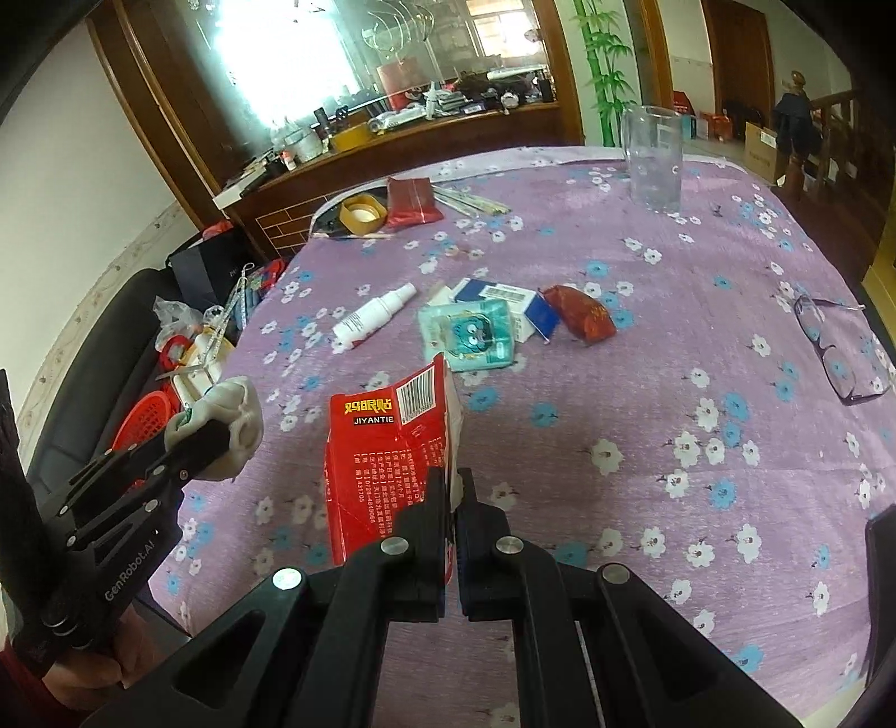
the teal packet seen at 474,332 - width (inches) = 3.0
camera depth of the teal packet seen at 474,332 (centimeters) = 28.2
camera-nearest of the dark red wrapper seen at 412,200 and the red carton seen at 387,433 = red carton
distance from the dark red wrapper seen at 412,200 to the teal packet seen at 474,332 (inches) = 13.8
